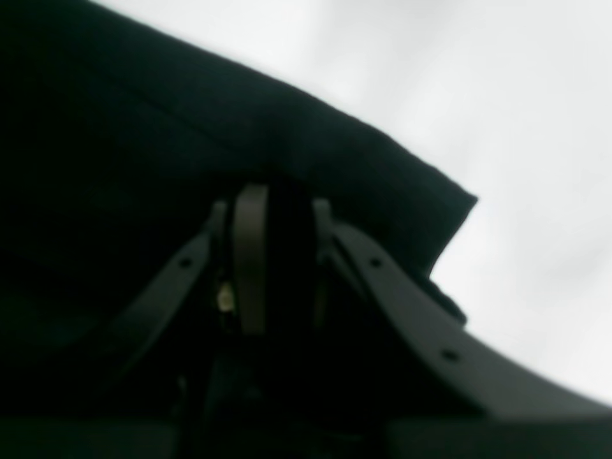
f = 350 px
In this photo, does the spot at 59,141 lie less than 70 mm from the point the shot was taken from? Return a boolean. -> False
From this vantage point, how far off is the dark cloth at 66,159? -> About 119 mm.
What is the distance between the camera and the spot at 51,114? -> About 115 mm.
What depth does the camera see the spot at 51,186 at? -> About 120 mm.
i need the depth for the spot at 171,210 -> About 126 mm.
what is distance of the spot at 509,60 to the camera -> About 138 mm.
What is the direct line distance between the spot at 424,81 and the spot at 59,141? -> About 135 mm.
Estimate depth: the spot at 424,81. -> About 134 mm.
